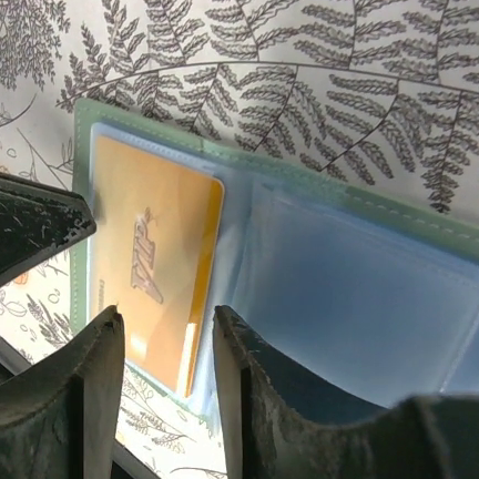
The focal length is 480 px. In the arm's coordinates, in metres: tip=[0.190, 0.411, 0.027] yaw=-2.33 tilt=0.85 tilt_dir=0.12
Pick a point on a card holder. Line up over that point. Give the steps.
Card holder: pixel (413, 304)
Where the gripper would land: (200, 298)
Error right in the picture ≈ 0.064 m
Error up in the picture ≈ 0.018 m
Picture right, in the arm's axes = (cos(yaw), sin(yaw)) = (cos(-2.33), sin(-2.33)) = (-0.688, -0.725)
Picture up, in the arm's axes = (-sin(yaw), cos(yaw)) = (0.725, -0.688)
Move = error right × picture right + error up × picture up = 0.064 × (-0.688, -0.725) + 0.018 × (0.725, -0.688) = (-0.031, -0.059) m
Target = tip + move = (0.190, 0.411) + (-0.031, -0.059) = (0.159, 0.352) m
Length of the move = √((-0.031)² + (-0.059)²) = 0.067 m
Lined up to begin with (within 0.02 m)? 0.067 ≥ 0.02, so no
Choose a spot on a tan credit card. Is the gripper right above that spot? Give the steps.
Tan credit card: pixel (158, 199)
Where the gripper would land: (200, 298)
Error right in the picture ≈ -0.018 m
Error up in the picture ≈ 0.032 m
Picture right, in the arm's axes = (cos(yaw), sin(yaw)) = (cos(-2.33), sin(-2.33)) = (-0.688, -0.725)
Picture up, in the arm's axes = (-sin(yaw), cos(yaw)) = (0.725, -0.688)
Move = error right × picture right + error up × picture up = -0.018 × (-0.688, -0.725) + 0.032 × (0.725, -0.688) = (0.036, -0.009) m
Target = tip + move = (0.190, 0.411) + (0.036, -0.009) = (0.226, 0.402) m
Length of the move = √(0.036² + (-0.009)²) = 0.037 m
Lined up (within 0.02 m)? 0.037 ≥ 0.02, so no
